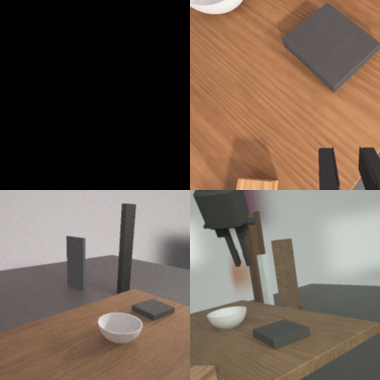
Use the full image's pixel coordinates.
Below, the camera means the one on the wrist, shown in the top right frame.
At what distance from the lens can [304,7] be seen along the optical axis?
0.443 metres

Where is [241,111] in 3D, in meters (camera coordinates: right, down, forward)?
(-0.074, 0.028, 0.393)

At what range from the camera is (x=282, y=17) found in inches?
17.52

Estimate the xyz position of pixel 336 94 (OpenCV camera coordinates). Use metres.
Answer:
(0.089, -0.002, 0.367)

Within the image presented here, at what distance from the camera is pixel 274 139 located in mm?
364

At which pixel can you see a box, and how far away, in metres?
(331, 46), 0.372 metres

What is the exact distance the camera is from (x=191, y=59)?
1.483 ft

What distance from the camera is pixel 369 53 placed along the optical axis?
13.89 inches

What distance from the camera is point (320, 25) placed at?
391mm

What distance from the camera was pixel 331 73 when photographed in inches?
13.98

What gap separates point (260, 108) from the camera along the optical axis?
0.387m
